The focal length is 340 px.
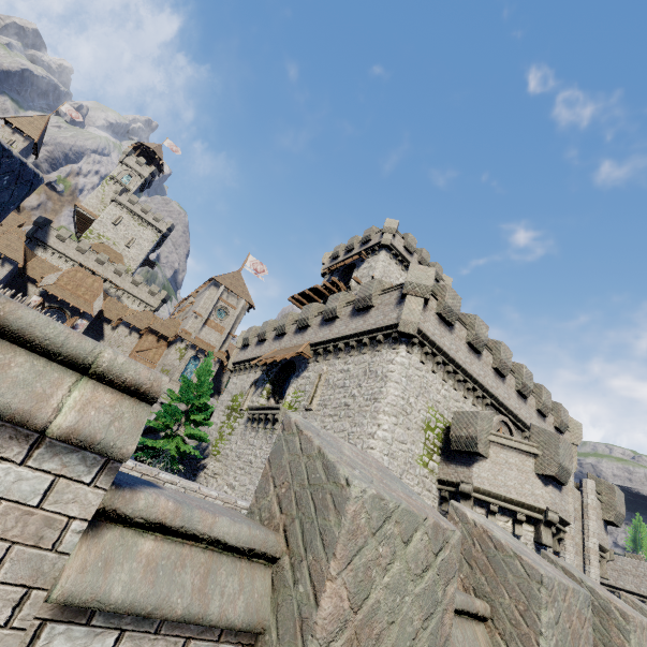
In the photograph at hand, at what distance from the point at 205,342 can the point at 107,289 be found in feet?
83.9

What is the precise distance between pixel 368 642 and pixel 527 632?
102 inches

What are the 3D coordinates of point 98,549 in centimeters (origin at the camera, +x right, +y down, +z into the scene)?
(-118, 119, 179)

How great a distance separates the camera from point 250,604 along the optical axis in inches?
84.9

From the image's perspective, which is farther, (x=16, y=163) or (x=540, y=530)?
(x=540, y=530)

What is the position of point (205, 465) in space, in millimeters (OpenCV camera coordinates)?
(-8294, 9984, 24046)

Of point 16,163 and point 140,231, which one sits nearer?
point 16,163

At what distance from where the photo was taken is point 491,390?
20194mm

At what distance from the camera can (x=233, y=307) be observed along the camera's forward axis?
154 ft

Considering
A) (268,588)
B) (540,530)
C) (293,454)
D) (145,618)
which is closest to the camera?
(145,618)

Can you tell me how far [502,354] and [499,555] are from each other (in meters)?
18.9

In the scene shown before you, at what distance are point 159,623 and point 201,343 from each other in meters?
43.8

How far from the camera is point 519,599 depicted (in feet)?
12.1

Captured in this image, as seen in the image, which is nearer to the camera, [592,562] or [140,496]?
[140,496]

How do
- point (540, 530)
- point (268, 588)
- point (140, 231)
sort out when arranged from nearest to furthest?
point (268, 588)
point (540, 530)
point (140, 231)

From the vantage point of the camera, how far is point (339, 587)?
6.73 feet

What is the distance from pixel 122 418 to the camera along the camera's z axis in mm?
1931

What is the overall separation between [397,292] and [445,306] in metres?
2.57

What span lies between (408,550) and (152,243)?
75433 millimetres

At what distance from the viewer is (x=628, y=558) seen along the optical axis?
103 ft

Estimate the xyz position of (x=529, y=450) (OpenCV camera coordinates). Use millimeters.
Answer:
(9138, 5631, 15236)

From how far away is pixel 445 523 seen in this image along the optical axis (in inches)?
112

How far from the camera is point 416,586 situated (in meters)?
2.45
